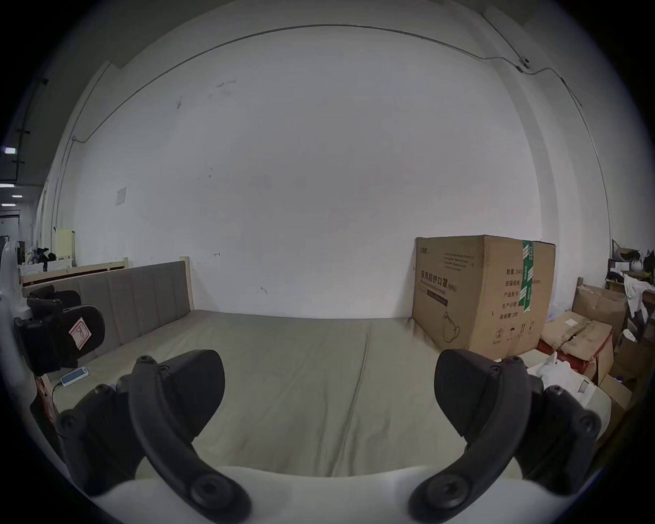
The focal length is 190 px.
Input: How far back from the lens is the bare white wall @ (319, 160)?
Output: approx. 106.0 cm
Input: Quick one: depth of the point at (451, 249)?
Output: approx. 70.4 cm
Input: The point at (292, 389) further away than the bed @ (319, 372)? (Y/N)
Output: N
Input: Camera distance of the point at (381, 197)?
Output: approx. 106.5 cm
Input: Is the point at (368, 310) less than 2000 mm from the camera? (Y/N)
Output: Y
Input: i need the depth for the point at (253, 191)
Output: approx. 109.6 cm
